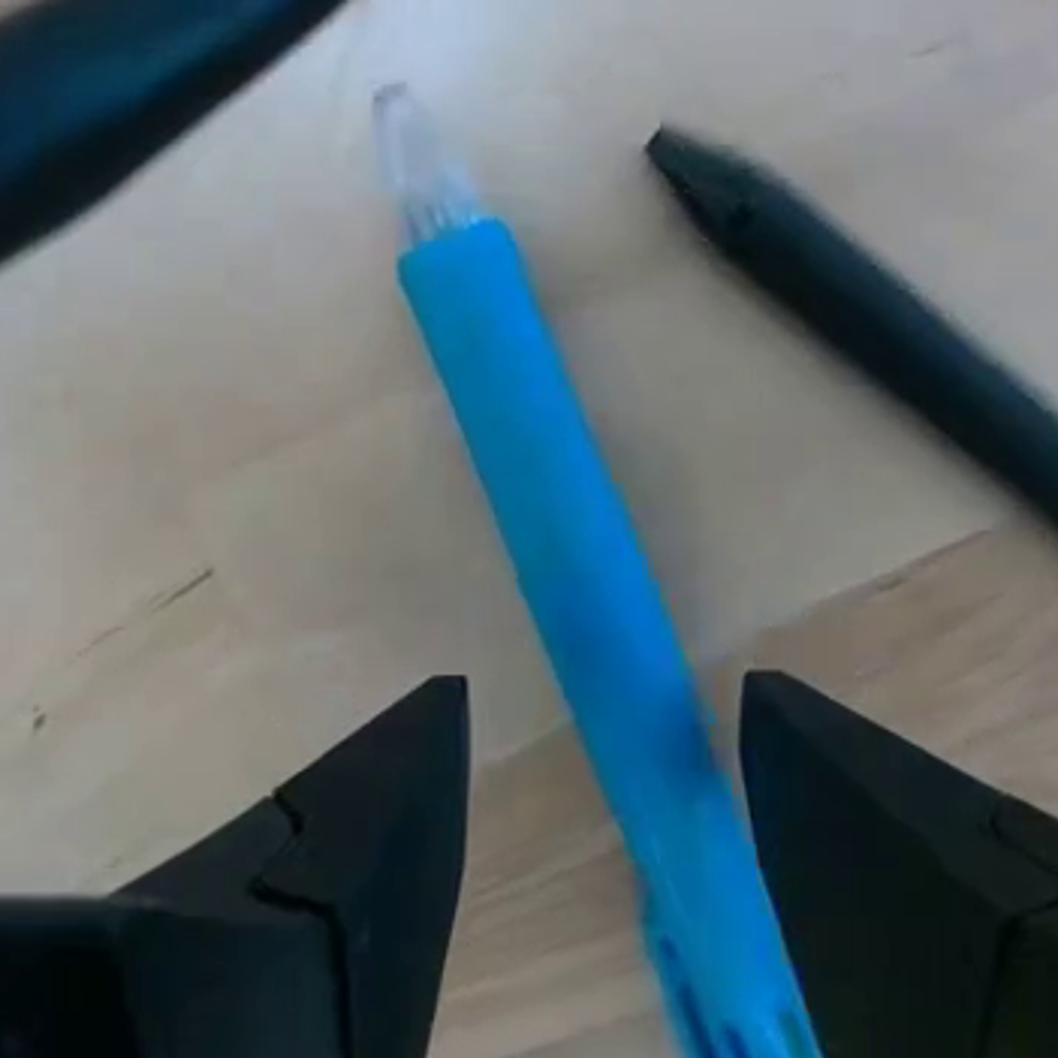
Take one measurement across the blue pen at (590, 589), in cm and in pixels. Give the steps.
Actual size ≈ 1.4 cm
Opposite edges: (531, 611), (650, 568)
Size in the image = √((650 − 531)² + (611 − 568)²) = 127 px
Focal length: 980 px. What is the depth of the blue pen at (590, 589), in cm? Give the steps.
Depth = focal length × actual size ÷ size in the image = 980 × 1.4 ÷ 127 = 10.8 cm
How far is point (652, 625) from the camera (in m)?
0.108
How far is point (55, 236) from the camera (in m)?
0.112
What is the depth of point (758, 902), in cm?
11.3
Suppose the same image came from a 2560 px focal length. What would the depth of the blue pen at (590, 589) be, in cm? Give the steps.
Depth = focal length × actual size ÷ size in the image = 2560 × 1.4 ÷ 127 = 28.2 cm
